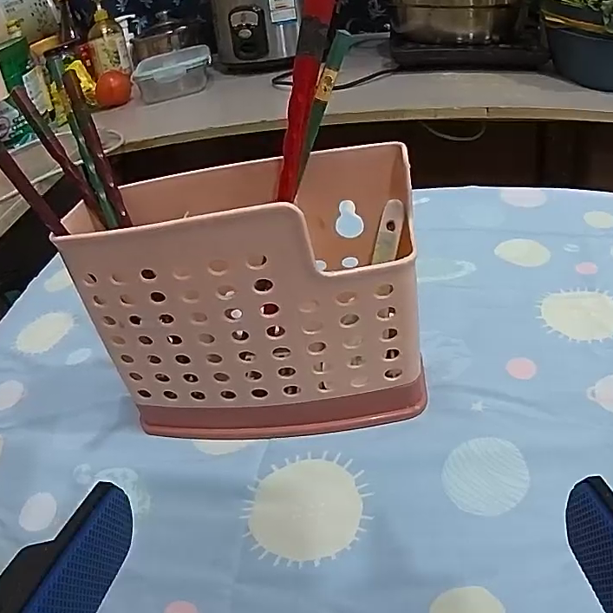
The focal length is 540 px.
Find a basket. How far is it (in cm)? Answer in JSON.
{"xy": [242, 313], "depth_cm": 26.5}
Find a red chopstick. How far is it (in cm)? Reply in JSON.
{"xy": [319, 3], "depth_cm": 21.7}
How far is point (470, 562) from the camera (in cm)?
24.1
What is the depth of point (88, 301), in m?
0.270
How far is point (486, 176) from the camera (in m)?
0.850
